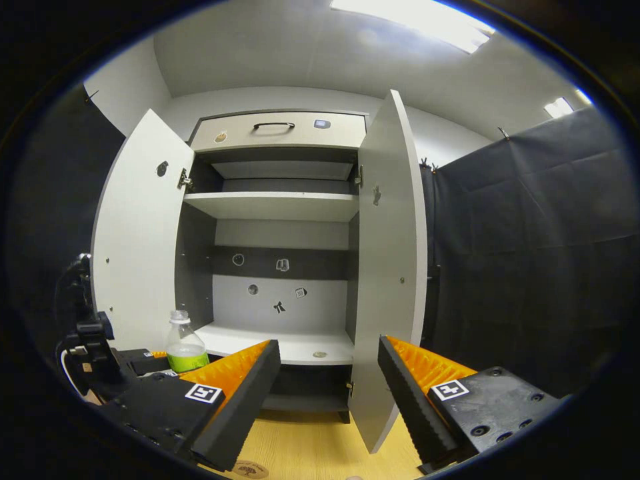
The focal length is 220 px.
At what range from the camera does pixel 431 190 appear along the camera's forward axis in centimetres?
118.3

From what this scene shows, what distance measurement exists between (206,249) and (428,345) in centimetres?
125.2

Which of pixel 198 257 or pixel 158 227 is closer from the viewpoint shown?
pixel 158 227

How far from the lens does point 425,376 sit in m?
0.079

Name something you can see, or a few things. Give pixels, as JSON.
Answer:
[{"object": "round wooden coaster", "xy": [248, 470]}, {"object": "bottle", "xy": [185, 347]}]

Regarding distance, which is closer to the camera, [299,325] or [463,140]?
[299,325]

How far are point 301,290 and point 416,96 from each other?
2.331 metres

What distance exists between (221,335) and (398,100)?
2.606ft

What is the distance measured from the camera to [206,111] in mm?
1357

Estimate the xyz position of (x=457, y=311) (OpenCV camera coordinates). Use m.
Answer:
(0.725, 0.425, 0.896)

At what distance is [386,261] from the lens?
313mm

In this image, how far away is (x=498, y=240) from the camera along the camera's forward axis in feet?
2.479

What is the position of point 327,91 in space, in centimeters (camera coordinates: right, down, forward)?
(6.1, -156.0, 152.5)

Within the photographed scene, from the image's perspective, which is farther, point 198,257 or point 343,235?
point 343,235

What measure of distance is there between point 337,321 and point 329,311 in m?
0.053

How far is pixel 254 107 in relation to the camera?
4.671 ft

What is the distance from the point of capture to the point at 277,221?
727 mm

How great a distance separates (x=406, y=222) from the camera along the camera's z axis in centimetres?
25.2
